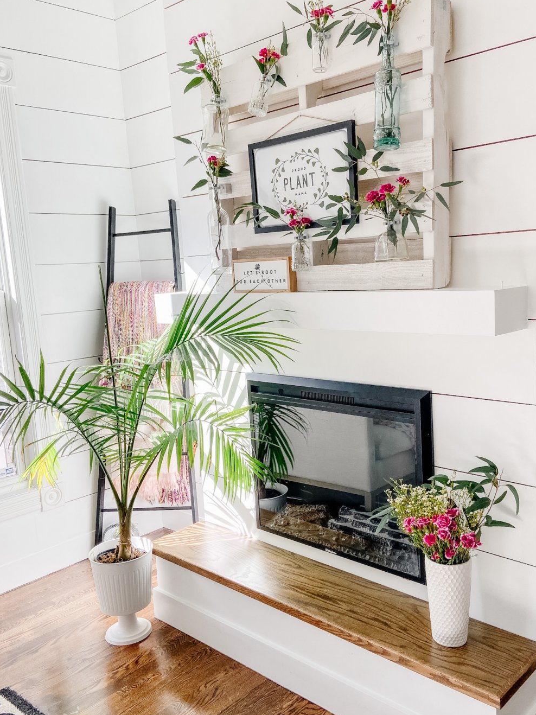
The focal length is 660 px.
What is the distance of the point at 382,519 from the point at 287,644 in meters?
0.50

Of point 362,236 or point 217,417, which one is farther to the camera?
point 217,417

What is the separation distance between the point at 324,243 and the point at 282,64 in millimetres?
548

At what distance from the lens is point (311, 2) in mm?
1936

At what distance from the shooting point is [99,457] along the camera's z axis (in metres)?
2.30

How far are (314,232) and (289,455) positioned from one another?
0.81 m

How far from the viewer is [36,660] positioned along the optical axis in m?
2.34

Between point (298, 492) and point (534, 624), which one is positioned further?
point (298, 492)

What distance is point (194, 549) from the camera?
2.41 metres

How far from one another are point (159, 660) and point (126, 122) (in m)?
2.34

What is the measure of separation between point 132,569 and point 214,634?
368 millimetres

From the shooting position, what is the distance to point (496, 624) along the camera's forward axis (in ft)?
5.91

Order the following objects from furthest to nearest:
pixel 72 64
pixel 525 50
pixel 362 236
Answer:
1. pixel 72 64
2. pixel 362 236
3. pixel 525 50

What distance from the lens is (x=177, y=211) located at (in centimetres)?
293

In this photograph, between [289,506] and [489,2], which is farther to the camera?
[289,506]

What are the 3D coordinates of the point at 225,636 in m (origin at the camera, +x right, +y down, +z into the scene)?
(-0.15, 0.97, 2.26)

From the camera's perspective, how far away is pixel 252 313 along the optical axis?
2.14 meters

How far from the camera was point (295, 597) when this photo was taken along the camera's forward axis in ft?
6.59

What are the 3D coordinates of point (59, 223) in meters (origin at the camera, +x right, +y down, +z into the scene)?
(-0.91, -0.59, 2.93)

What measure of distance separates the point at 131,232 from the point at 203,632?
178 cm

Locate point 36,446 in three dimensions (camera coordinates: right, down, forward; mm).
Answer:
(-1008, 390, 2886)

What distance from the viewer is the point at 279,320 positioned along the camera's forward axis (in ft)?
6.64

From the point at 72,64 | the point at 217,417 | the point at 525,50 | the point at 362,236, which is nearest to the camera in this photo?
the point at 525,50
